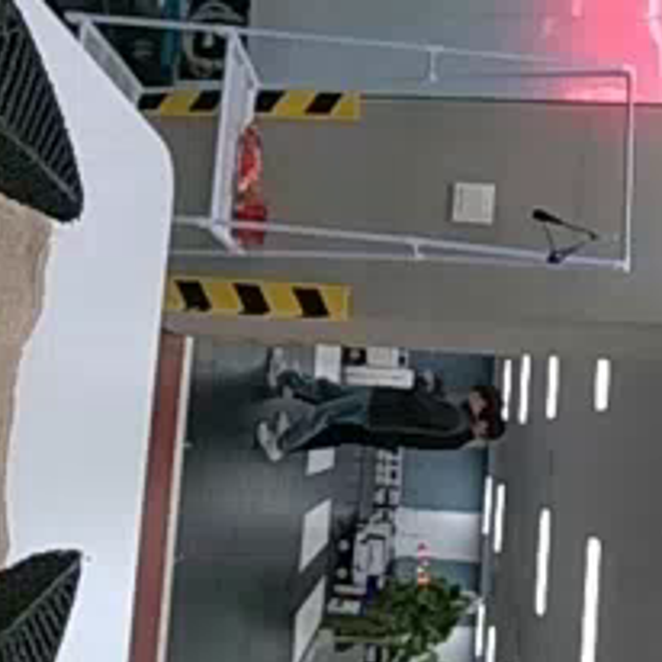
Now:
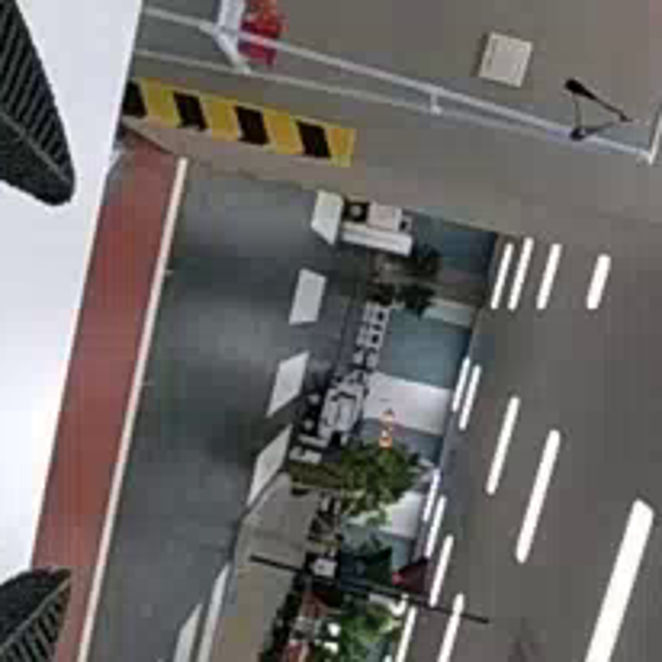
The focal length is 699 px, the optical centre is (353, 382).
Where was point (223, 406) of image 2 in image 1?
[254, 569]
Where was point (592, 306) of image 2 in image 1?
[601, 408]
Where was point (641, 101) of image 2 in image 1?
[606, 218]
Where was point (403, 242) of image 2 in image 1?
[405, 376]
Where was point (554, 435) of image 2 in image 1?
[593, 543]
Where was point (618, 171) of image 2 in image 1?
[599, 284]
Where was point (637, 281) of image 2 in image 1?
[639, 376]
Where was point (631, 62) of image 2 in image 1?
[588, 186]
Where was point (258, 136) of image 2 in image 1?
[259, 307]
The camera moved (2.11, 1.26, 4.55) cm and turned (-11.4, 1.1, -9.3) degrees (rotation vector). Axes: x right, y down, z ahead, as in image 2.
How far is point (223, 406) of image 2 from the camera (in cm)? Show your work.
Same point in image 1: (254, 569)
Lens distortion: small
With the camera's turn undone = (254, 569) rotated by (11.4, -1.1, 9.3) degrees = (226, 408)
Disparity in x = 226 - 223 = 3 px, too small to triangulate
Depth ≈ 480.3 cm
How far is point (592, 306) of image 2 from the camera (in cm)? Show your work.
Same point in image 1: (601, 408)
Lens distortion: small
With the camera's turn undone = (601, 408) rotated by (11.4, -1.1, 9.3) degrees = (591, 308)
Disparity in y = 308 - 306 = 2 px, too small to triangulate
Depth ≈ 626.6 cm
